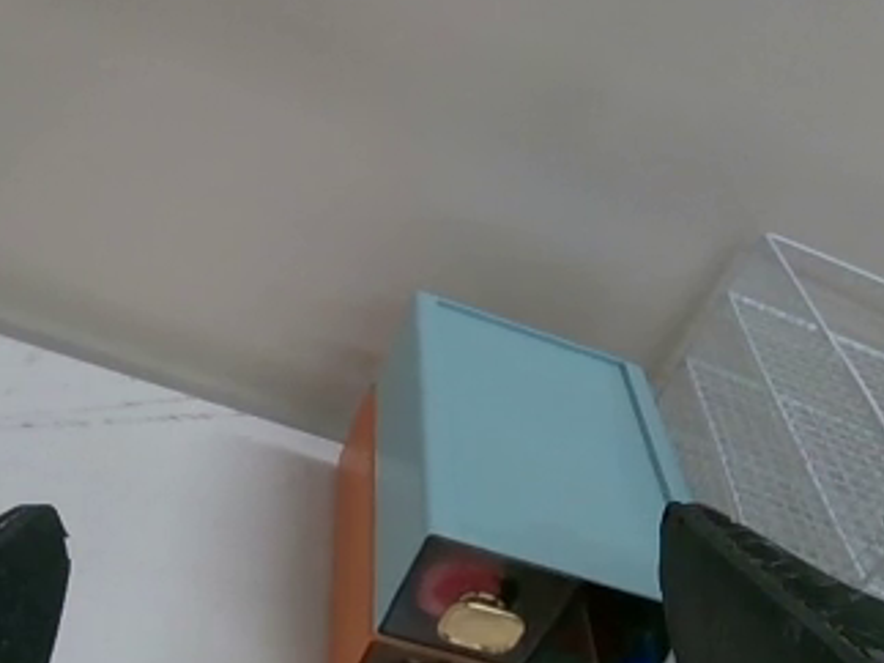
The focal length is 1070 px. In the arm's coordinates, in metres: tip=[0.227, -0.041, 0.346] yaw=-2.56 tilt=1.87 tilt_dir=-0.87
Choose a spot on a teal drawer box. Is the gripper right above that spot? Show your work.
Teal drawer box: pixel (526, 456)
Going straight down, the gripper lands: below the picture
Offset right in the picture ≈ 0.153 m
Offset up in the picture ≈ 0.348 m
Picture right, in the arm's axes = (cos(yaw), sin(yaw)) = (cos(-2.56), sin(-2.56)) = (-0.836, -0.549)
Picture up, in the arm's axes = (-sin(yaw), cos(yaw)) = (0.549, -0.836)
Move = offset right * picture right + offset up * picture up = 0.153 * (-0.836, -0.549) + 0.348 * (0.549, -0.836) = (0.063, -0.375) m
Goal = tip + move = (0.227, -0.041) + (0.063, -0.375) = (0.290, -0.416) m
Distance to move = sqrt(0.063^2 + (-0.375)^2) = 0.380 m
Lined up (within 0.02 m)? 0.380 >= 0.02, so no
